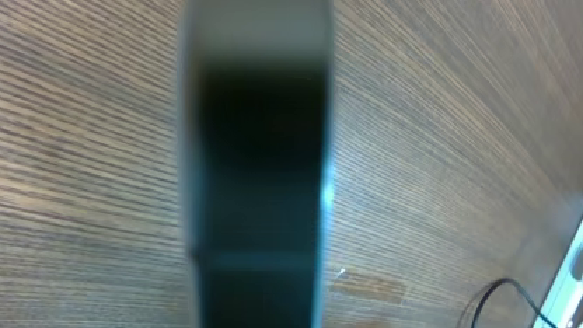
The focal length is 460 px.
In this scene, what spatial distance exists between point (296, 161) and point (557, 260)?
24.18 inches

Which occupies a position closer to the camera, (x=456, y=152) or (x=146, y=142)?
(x=146, y=142)

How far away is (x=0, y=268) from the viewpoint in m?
0.147

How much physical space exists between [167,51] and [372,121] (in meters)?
0.128

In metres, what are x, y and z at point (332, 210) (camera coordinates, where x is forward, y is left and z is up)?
(0.255, -0.023, -0.027)

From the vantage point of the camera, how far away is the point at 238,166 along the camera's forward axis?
0.045m

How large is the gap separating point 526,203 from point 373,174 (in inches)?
9.68

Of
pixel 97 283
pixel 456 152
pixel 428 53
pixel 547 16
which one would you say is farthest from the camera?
pixel 547 16

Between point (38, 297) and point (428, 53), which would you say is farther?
point (428, 53)

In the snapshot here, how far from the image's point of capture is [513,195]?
41.6cm

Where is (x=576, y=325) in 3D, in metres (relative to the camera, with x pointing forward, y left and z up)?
(0.719, -0.449, -0.256)

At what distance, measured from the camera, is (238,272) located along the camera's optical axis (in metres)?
0.049

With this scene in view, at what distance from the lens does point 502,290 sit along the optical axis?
464 millimetres

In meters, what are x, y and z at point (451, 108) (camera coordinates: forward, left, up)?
(0.311, -0.106, 0.036)

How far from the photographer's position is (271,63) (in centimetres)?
4.4

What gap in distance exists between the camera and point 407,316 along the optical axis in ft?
1.128

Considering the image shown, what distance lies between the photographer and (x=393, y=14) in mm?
250

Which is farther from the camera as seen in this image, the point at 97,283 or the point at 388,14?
the point at 388,14

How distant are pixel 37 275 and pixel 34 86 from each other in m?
0.067

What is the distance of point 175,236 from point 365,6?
0.477 ft

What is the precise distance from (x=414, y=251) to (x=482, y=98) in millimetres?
120

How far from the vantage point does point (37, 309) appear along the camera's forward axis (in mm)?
158

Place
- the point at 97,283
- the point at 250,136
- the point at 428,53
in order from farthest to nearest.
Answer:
the point at 428,53 > the point at 97,283 > the point at 250,136
